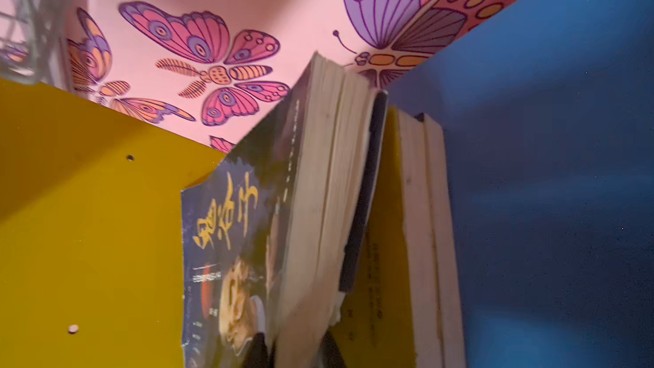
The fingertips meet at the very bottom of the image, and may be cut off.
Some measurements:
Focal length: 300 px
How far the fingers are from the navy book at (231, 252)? 6 centimeters
